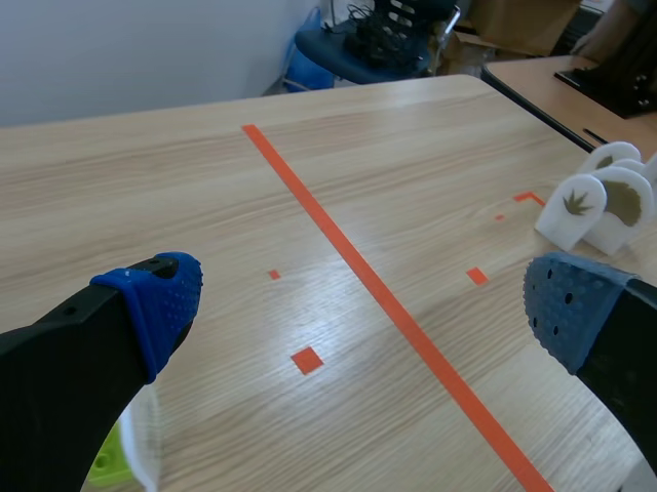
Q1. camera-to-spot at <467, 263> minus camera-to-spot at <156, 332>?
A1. Along the viewing axis, the spot at <467, 263> lies beyond the spot at <156, 332> by 13.2 inches.

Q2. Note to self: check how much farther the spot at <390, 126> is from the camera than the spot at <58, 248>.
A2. Subtracting the depth of the spot at <58, 248> from that of the spot at <390, 126> gives 9.4 inches.

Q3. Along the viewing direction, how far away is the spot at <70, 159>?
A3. The spot at <70, 159> is at a depth of 16.2 inches.

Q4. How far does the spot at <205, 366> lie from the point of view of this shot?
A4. Seen from the camera, the spot at <205, 366> lies at a depth of 11.9 inches.

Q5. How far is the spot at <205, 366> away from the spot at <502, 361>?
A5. From the spot at <205, 366> to the spot at <502, 361> it is 10.0 inches.

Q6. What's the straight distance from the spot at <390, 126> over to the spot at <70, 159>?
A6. A string stretched from the spot at <390, 126> to the spot at <70, 159> would measure 15.8 inches.

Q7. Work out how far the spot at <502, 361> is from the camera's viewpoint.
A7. In camera coordinates, the spot at <502, 361> has a depth of 14.1 inches.

